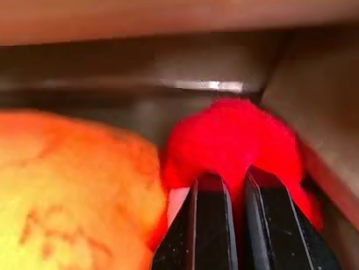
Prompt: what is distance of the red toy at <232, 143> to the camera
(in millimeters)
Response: 96

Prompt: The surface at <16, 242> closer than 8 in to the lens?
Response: Yes.

